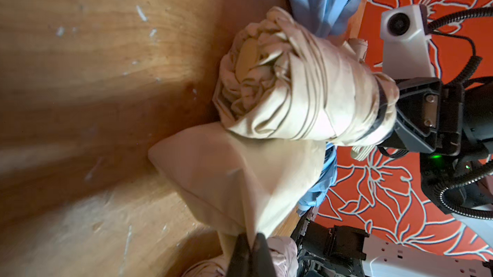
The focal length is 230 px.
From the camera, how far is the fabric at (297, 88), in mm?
~109 mm
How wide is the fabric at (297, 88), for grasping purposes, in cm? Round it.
~6 cm
